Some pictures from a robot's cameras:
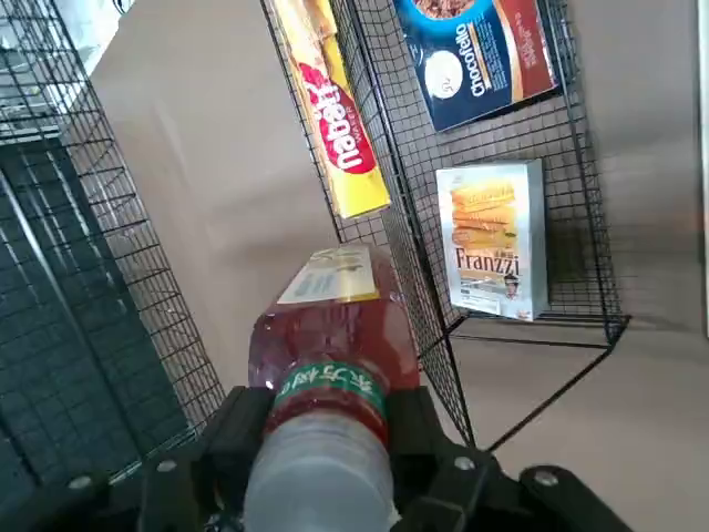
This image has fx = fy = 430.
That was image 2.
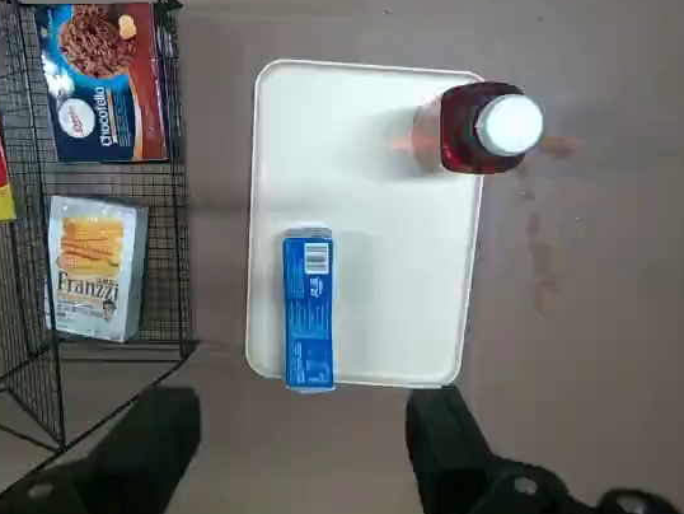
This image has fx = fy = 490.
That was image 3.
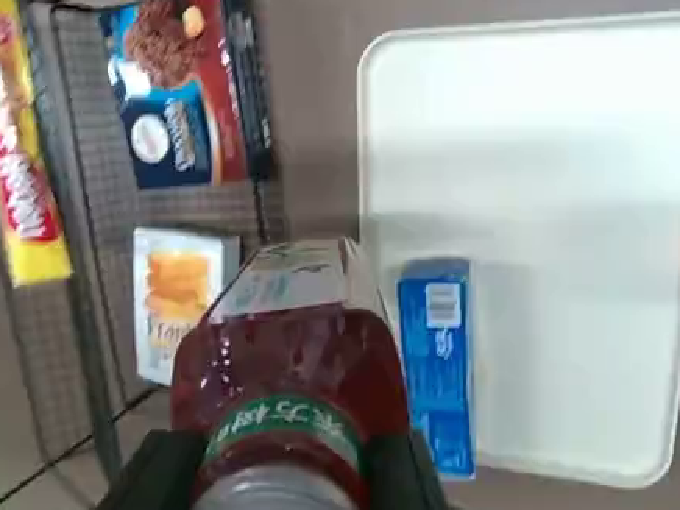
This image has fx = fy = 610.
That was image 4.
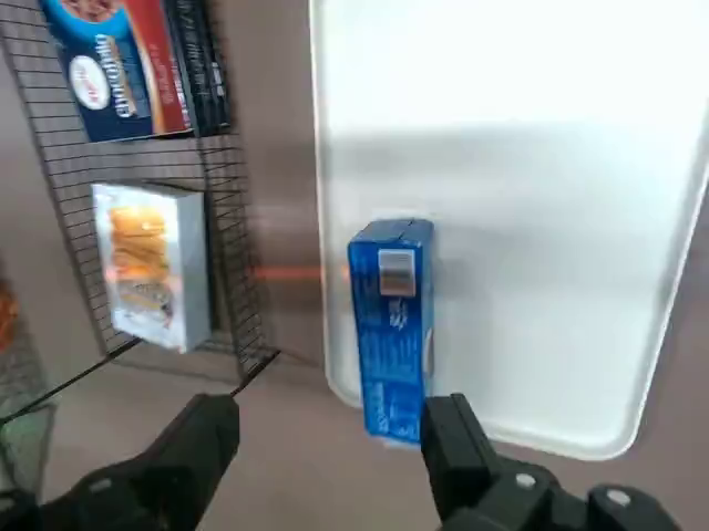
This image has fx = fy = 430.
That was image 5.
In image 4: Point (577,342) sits 51 cm from the camera.
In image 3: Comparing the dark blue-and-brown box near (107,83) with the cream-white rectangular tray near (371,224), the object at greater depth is the cream-white rectangular tray.
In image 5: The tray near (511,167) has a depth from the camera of 31 cm.
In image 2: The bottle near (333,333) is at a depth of 15 cm.
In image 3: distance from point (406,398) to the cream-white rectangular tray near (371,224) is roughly 23 cm
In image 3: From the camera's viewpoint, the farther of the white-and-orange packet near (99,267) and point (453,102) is the white-and-orange packet near (99,267).
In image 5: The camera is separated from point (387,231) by 32 cm.
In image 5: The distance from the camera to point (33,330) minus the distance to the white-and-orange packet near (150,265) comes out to 20 cm.
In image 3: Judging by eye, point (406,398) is 63 cm from the camera.
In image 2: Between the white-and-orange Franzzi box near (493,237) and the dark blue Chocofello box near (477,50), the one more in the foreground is the dark blue Chocofello box.
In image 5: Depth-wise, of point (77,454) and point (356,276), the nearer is point (356,276).
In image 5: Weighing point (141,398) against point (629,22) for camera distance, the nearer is point (629,22).
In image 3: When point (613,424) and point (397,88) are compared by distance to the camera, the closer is point (397,88).
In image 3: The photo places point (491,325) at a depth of 61 cm.
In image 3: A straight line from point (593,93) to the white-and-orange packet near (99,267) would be 59 cm long.
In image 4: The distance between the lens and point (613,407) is 51 cm.
